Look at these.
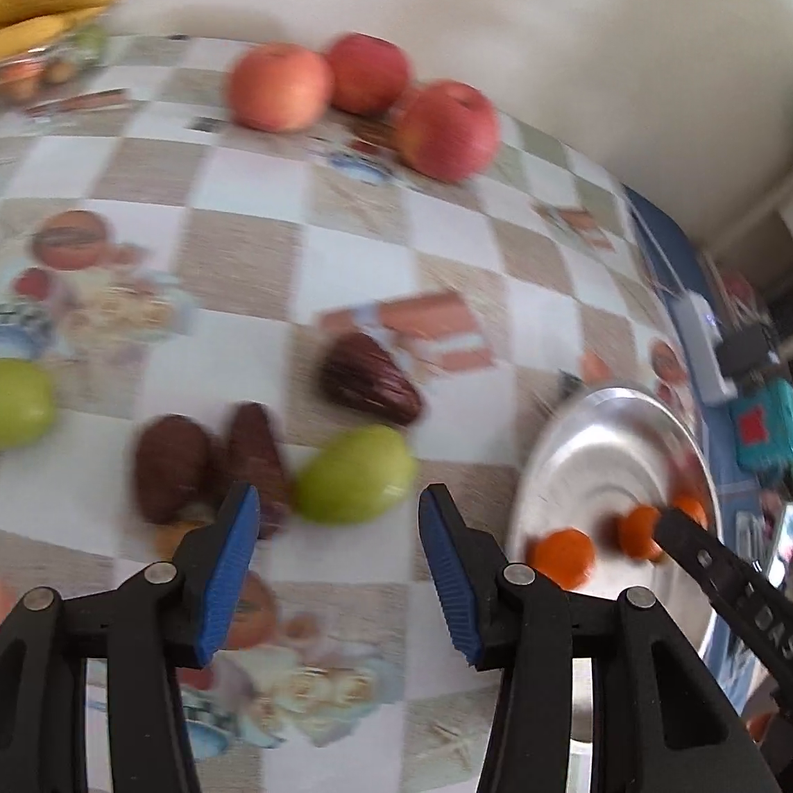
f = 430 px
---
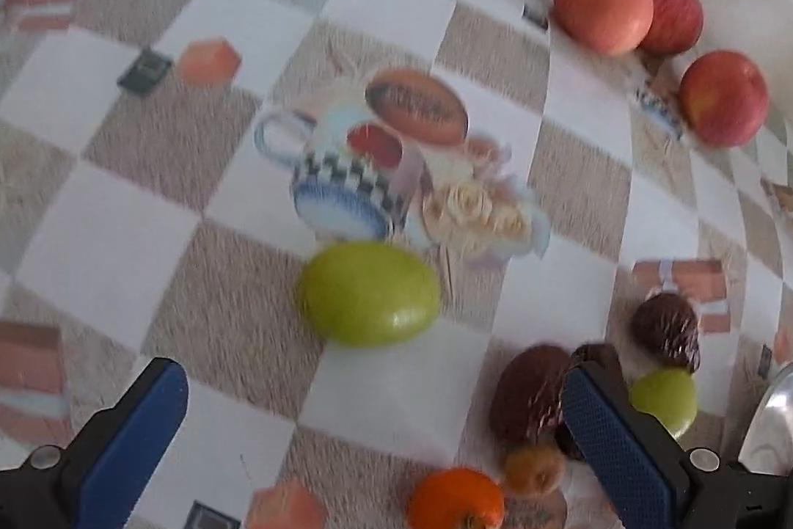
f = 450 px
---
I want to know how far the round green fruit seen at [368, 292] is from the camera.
I'd estimate 5.8 inches.

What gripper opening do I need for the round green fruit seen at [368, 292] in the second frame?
I'd put it at 2.0 inches.

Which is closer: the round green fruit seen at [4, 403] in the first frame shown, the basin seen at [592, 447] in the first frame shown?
Going with the round green fruit.

